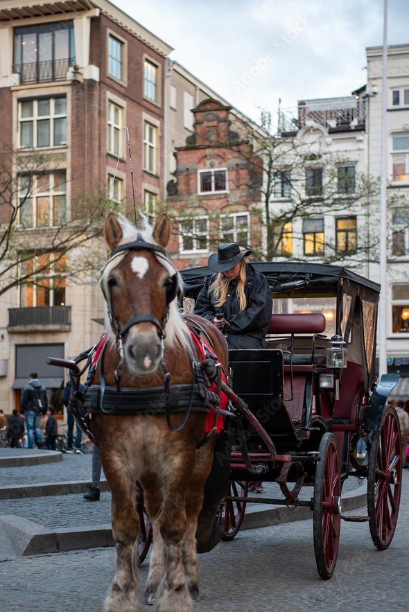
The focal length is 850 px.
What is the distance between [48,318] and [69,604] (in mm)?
32225

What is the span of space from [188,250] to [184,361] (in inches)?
1204

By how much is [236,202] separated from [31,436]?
16629 millimetres

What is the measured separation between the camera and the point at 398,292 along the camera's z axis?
34.5 meters

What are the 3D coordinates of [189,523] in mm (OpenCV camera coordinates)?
(-95, 1387, 5410)

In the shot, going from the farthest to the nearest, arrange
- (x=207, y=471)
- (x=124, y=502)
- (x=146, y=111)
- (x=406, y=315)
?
(x=146, y=111) → (x=406, y=315) → (x=207, y=471) → (x=124, y=502)

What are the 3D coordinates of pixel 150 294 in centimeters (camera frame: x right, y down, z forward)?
(-29, -6, 447)

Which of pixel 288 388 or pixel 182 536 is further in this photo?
pixel 288 388

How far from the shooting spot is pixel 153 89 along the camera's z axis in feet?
138

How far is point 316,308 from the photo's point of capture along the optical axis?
826 centimetres

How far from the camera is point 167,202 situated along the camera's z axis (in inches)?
1273

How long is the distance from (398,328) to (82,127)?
1617 centimetres

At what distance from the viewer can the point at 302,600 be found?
557 centimetres

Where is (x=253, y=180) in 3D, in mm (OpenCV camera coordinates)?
(1981, -5087, 34469)

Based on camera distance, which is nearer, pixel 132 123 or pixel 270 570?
pixel 270 570

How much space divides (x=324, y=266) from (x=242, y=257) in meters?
1.15

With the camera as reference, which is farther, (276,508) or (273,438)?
(276,508)

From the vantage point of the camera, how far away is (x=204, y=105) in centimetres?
3590

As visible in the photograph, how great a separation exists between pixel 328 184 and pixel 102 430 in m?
22.5

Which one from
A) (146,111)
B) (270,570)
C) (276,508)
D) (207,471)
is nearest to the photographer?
(207,471)

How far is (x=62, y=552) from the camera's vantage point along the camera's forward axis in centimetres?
747

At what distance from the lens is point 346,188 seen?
27.1 meters

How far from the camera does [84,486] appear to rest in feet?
38.1
